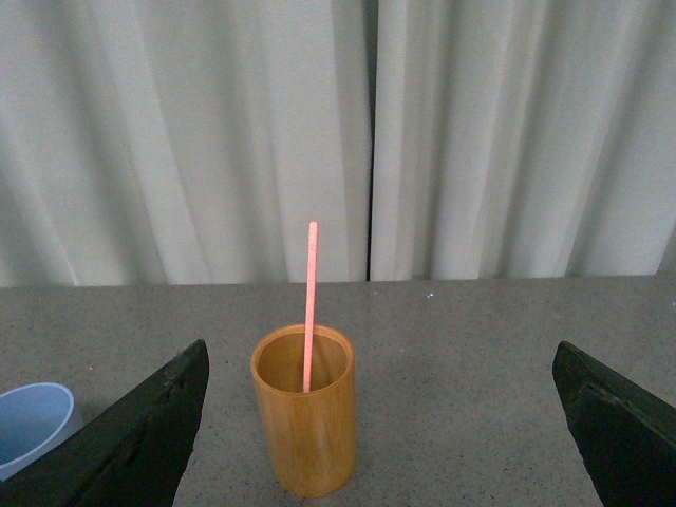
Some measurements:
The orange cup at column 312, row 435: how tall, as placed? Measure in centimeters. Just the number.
13.0
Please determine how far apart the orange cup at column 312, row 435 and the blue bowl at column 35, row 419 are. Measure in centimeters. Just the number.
24.2
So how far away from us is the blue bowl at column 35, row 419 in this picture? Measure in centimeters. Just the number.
35.5
